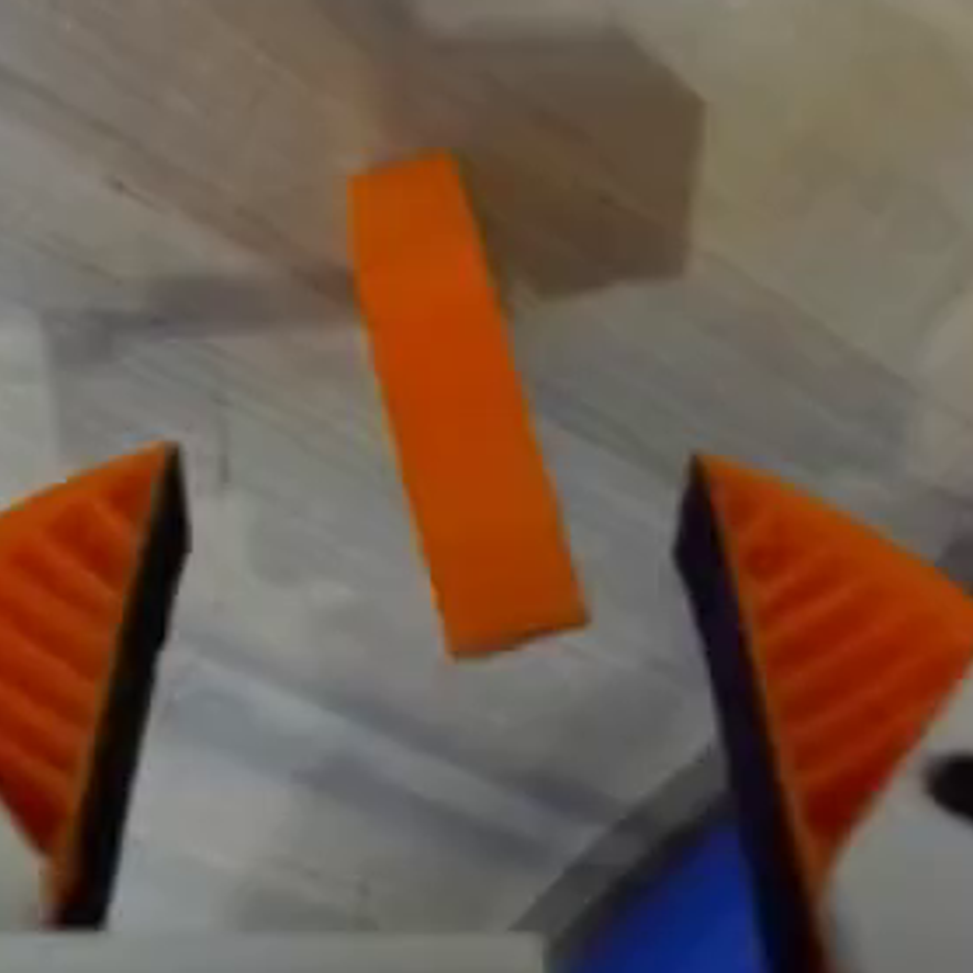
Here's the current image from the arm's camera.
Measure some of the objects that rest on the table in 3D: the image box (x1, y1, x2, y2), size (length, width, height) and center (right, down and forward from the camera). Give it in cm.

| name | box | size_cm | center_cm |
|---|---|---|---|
| orange rectangular block | [350, 154, 588, 658] | [4.1, 2.0, 8.8] | [-0.6, -2.0, 19.9] |

